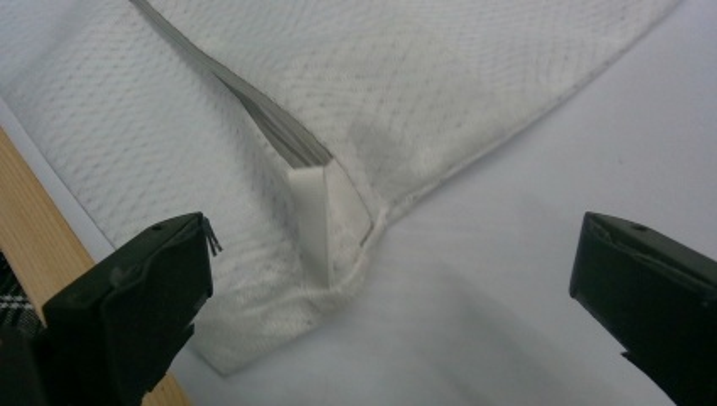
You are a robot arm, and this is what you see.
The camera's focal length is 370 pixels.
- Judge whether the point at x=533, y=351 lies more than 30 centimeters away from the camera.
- No.
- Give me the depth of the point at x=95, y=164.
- 16.8 centimeters.
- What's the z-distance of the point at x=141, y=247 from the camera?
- 7.1 centimeters.
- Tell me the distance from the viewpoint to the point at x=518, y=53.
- 18.0 centimeters.
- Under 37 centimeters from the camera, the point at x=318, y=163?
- Yes.
